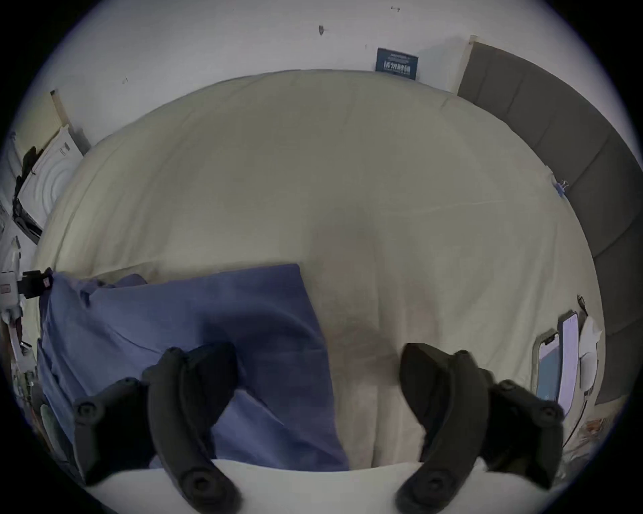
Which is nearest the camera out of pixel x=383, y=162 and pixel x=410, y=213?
In this photo, of pixel x=383, y=162 and pixel x=410, y=213, the one closer to the camera is pixel x=410, y=213.
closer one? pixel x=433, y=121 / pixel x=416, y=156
From the camera's viewpoint, the closer of pixel x=433, y=121 and pixel x=416, y=156 is pixel x=416, y=156.
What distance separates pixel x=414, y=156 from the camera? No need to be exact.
Looking through the camera, pixel x=414, y=156 is about 17 centimetres away.
